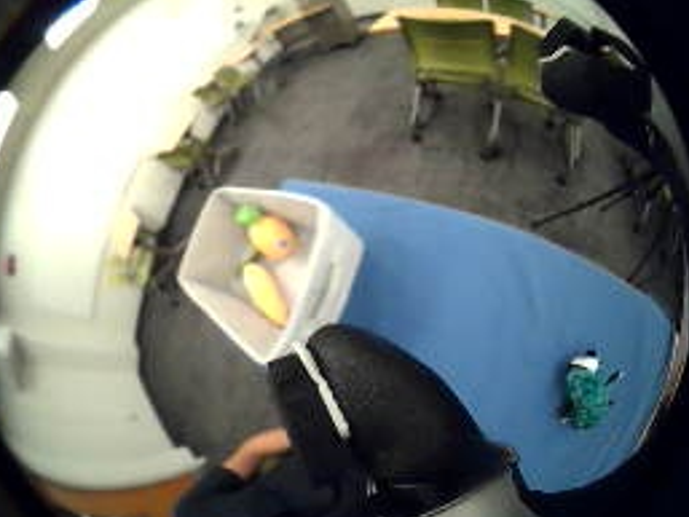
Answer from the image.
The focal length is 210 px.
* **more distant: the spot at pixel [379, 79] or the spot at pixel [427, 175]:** the spot at pixel [379, 79]
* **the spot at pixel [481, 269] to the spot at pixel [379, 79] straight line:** 2154 mm
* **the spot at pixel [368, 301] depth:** 391 mm
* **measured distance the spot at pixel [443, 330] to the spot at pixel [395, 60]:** 2604 mm
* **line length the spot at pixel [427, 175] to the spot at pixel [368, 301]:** 1104 mm
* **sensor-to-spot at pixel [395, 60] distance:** 1632 mm
